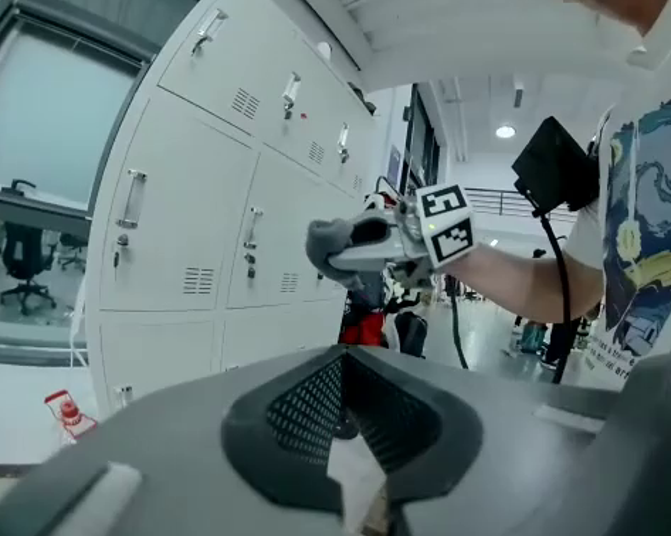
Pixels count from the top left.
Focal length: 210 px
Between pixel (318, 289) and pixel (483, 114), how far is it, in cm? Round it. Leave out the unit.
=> 616
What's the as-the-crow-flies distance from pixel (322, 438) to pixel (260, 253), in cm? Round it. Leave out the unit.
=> 55
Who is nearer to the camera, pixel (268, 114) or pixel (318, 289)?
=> pixel (268, 114)
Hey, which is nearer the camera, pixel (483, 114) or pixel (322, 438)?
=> pixel (322, 438)
